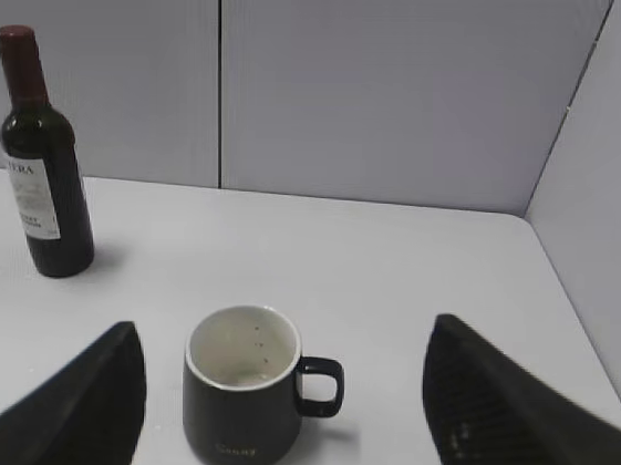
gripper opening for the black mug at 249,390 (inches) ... 4.1
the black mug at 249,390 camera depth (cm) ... 33.6
